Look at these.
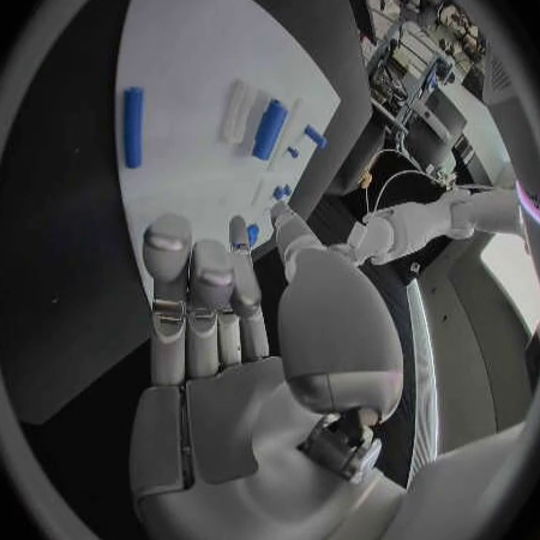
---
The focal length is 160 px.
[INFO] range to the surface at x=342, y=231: 1.88m
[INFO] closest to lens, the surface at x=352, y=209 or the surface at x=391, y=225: the surface at x=391, y=225
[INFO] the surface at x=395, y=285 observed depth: 2.15m
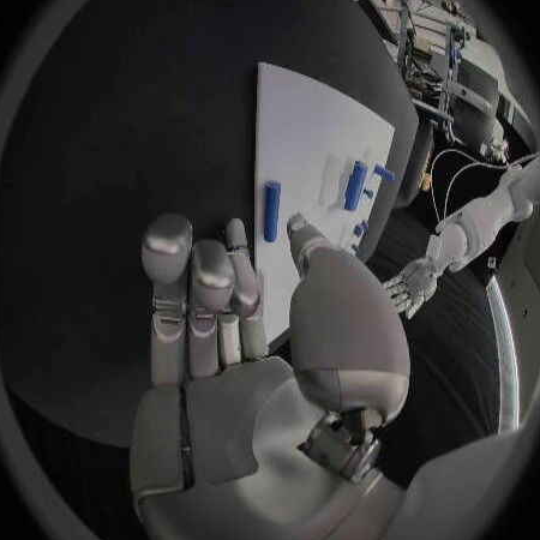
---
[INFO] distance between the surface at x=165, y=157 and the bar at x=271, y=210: 0.10m
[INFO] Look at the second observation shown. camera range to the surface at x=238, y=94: 0.09m
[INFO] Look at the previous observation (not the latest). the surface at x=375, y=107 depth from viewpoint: 0.77m
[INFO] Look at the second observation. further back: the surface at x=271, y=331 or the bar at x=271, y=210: the surface at x=271, y=331
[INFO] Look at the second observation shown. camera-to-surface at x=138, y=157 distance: 0.08m
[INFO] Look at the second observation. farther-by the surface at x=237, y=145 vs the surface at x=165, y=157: 0.03m
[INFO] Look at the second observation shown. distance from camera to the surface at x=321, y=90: 0.12m
